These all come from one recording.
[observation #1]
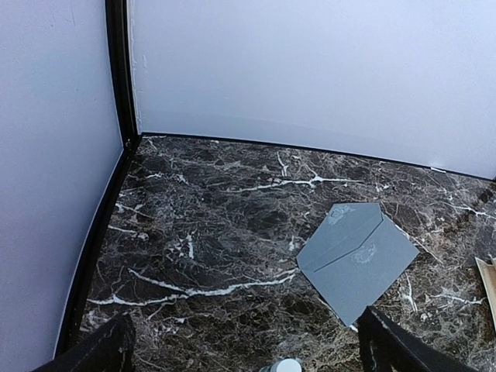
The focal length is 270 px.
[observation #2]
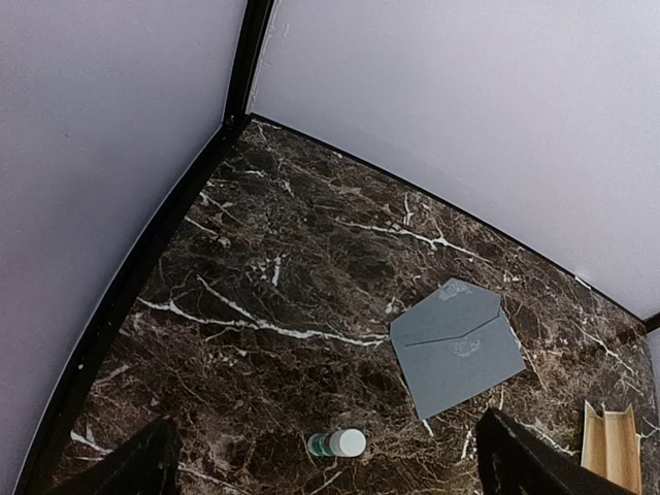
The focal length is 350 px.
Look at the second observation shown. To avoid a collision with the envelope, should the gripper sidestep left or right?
left
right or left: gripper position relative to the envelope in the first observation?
left
